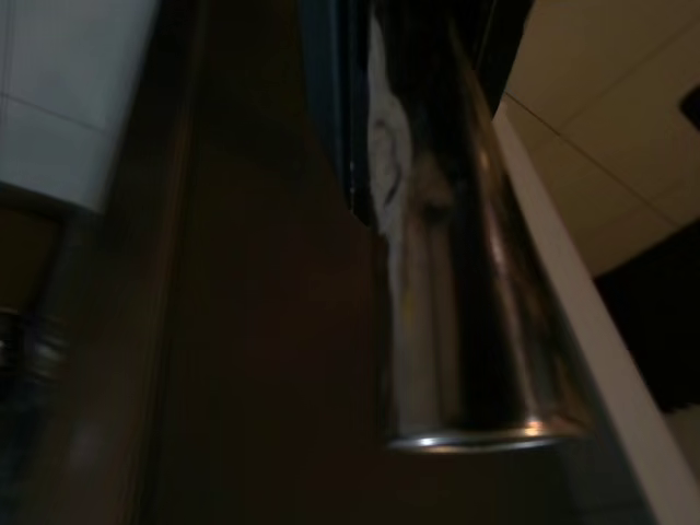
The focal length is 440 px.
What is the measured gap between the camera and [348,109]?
0.225ft

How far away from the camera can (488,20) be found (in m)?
0.06

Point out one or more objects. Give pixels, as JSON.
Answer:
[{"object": "shiny metal tube", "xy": [459, 273]}]
